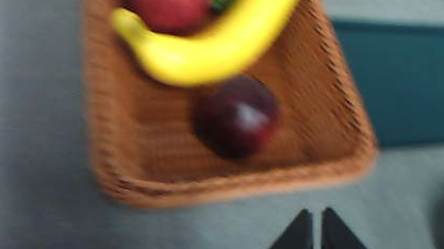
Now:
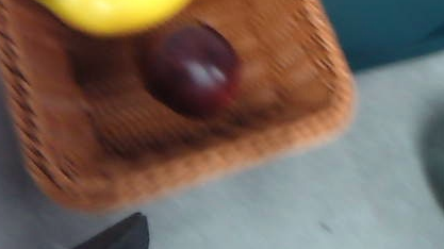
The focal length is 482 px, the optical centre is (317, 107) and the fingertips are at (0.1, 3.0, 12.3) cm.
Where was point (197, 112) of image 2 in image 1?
[236, 152]
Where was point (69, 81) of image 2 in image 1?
[134, 117]
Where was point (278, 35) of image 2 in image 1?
[312, 104]
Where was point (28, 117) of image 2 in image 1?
[104, 124]
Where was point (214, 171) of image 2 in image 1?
[247, 189]
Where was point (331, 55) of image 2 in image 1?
[358, 117]
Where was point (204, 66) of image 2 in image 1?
[252, 108]
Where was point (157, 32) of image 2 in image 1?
[211, 89]
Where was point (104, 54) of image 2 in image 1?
[164, 105]
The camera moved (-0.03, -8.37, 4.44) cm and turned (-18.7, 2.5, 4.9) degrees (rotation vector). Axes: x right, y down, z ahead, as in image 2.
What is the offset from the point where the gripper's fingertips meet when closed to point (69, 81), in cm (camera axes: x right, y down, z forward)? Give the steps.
Match in image 1: (134, 117)
Lens distortion: small
Without the rotation = (134, 117) rotated by (18.7, -2.5, -4.9) degrees = (95, -28)
Parallax in y = -28 − 81 = -109 px
Pixels from centre = -28 − 107 = -135 px
Depth = (focal length × move down − pixels from centre × move ahead) / parallax = (482 × (-8.37) − (-135) × 4.44) / (-109) = (-4034.34 − (-599.4)) / (-109) = -3434.94 / (-109) = 31.5 cm
Right of the camera = (x − centre x) × depth / focal length = (69 − 317) × 31.5 / 482 = -16.2 cm
Down from the camera = (y − centre y) × depth / focal length = (81 − 107) × 31.5 / 482 = -1.7 cm
Offset = (right, down, depth) − fingertips = (-16.2, -1.7, 31.5) − (0.1, 3.0, 12.3) = (-16.3, -4.7, 19.2) cm
Between the fingers? no
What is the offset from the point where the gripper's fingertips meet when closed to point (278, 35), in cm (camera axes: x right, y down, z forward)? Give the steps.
Match in image 1: (312, 104)
Lens distortion: small
Without the rotation = (312, 104) rotated by (18.7, -2.5, -4.9) degrees = (283, -58)
Parallax in y = -58 − 35 = -93 px
Pixels from centre = -58 − 107 = -165 px
Depth = (focal length × move down − pixels from centre × move ahead) / parallax = (482 × (-8.37) − (-165) × 4.44) / (-93) = (-4034.34 − (-732.6)) / (-93) = -3301.74 / (-93) = 35.5 cm
Right of the camera = (x − centre x) × depth / focal length = (278 − 317) × 35.5 / 482 = -2.9 cm
Down from the camera = (y − centre y) × depth / focal length = (35 − 107) × 35.5 / 482 = -5.3 cm
Offset = (right, down, depth) − fingertips = (-2.9, -5.3, 35.5) − (0.1, 3.0, 12.3) = (-3.0, -8.3, 23.2) cm
Between the fingers? no
